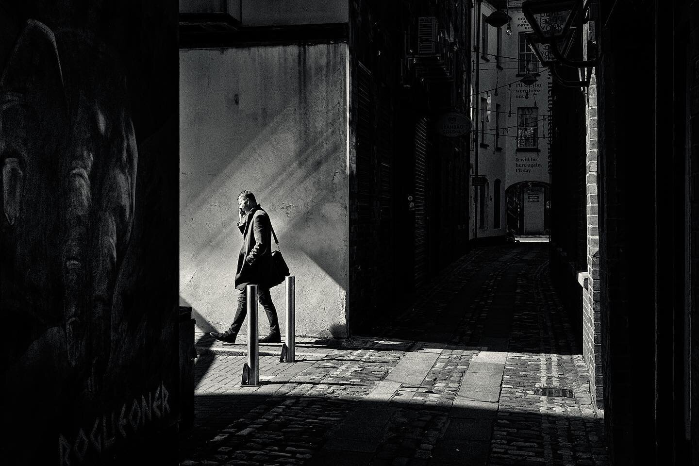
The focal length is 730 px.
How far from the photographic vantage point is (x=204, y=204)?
33.6 feet

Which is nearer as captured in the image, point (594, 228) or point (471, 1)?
point (594, 228)

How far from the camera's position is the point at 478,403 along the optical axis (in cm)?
661

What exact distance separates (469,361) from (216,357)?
9.90 feet

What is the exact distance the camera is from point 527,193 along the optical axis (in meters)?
42.4

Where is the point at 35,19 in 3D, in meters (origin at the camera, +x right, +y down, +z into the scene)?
(-1.24, -0.84, 2.89)

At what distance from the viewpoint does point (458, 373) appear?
25.9 feet

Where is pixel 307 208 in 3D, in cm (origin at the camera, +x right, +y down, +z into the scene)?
(-56, -33, 990)

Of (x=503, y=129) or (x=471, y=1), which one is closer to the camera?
(x=471, y=1)

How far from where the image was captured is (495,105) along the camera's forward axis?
35.0 m

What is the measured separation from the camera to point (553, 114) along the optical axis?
14.9m

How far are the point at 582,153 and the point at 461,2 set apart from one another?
61.0 ft

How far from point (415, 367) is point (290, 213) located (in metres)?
2.97

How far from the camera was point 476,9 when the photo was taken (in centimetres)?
3014

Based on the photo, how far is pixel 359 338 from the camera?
10.0m

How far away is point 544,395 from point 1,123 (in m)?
5.56

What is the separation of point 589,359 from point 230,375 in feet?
11.9

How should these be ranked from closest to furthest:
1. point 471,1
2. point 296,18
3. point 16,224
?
point 16,224
point 296,18
point 471,1

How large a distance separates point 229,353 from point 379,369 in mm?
2029

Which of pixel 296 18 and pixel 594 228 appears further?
pixel 296 18

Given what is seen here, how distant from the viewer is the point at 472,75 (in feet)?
96.3

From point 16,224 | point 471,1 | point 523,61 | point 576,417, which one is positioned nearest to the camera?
point 16,224

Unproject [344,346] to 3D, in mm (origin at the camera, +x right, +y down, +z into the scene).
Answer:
(-60, 1463, 9438)
